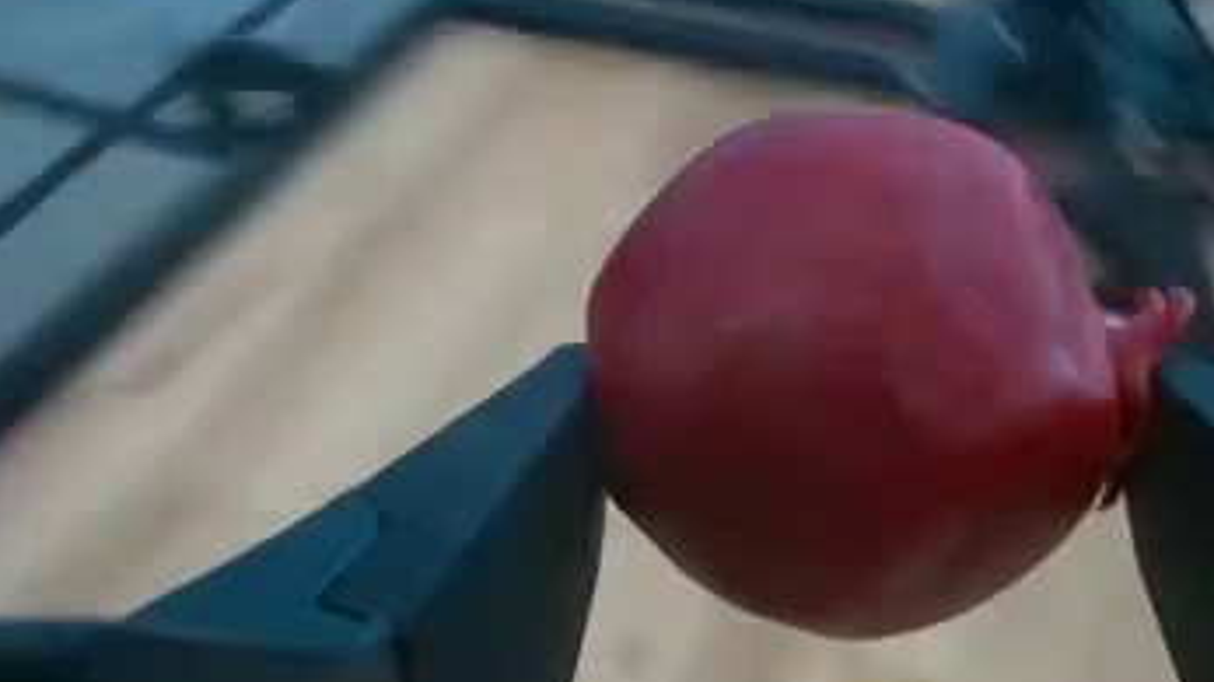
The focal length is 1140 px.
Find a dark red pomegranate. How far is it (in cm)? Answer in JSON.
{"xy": [865, 393], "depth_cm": 8.8}
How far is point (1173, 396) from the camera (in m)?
0.093
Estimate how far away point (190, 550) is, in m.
0.430
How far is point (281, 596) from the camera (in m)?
0.059
